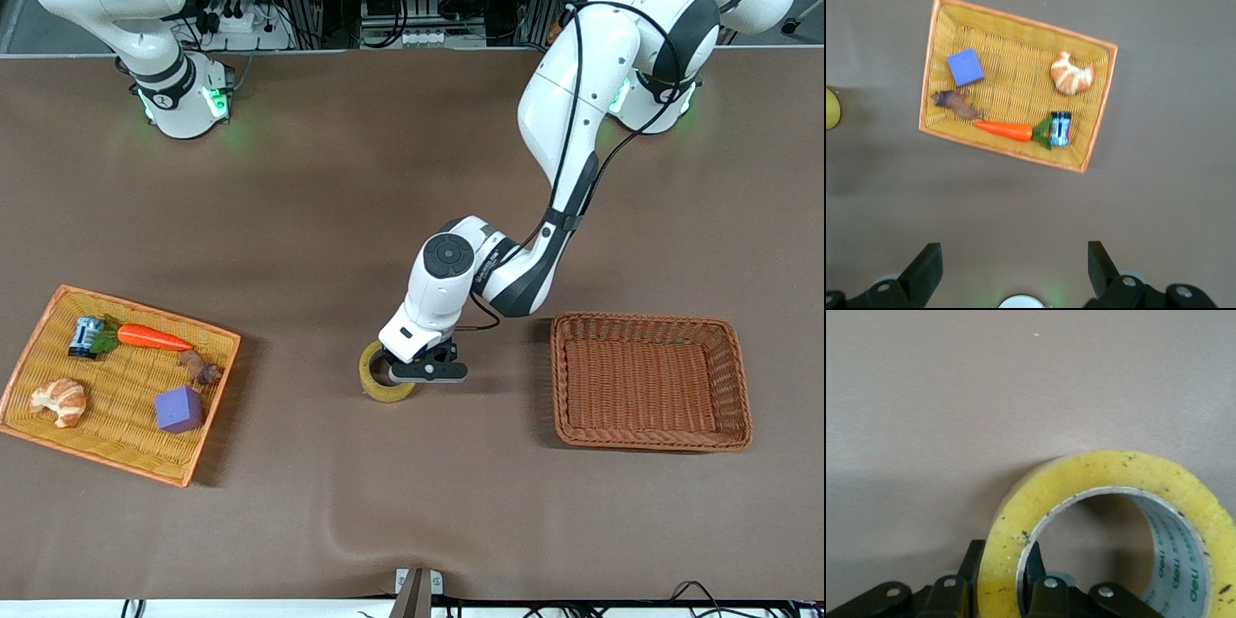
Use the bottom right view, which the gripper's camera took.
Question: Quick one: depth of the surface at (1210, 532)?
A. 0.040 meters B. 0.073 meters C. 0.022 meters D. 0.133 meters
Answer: D. 0.133 meters

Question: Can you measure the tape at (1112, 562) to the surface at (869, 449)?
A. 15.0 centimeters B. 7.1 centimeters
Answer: A. 15.0 centimeters

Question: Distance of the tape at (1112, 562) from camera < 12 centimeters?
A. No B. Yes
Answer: A. No

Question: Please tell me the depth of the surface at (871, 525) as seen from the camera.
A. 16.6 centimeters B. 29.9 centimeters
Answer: A. 16.6 centimeters

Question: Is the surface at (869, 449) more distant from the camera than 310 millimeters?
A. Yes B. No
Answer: B. No

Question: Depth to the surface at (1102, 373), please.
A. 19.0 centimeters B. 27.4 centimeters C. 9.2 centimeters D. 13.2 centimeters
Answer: A. 19.0 centimeters

